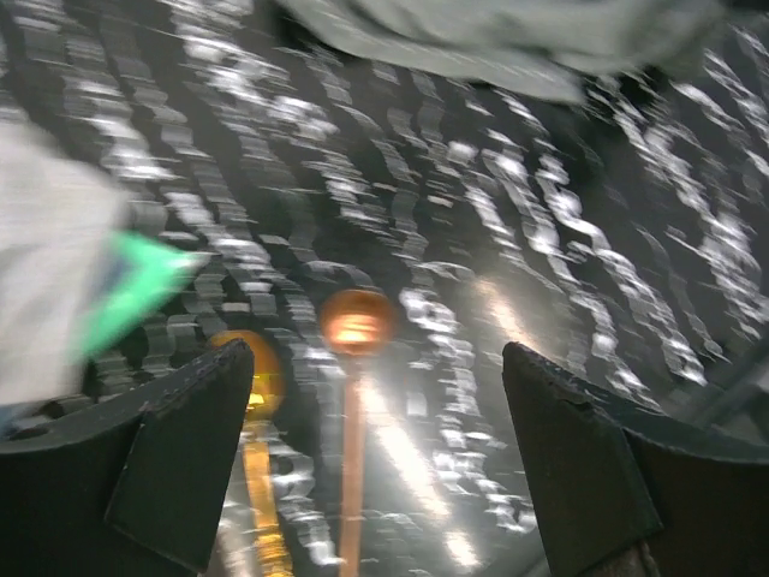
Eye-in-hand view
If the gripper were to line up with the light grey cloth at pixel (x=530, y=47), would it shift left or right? Right
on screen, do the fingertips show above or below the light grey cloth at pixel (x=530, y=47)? Below
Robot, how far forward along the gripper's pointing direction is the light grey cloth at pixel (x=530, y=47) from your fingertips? Roughly 39.9 centimetres
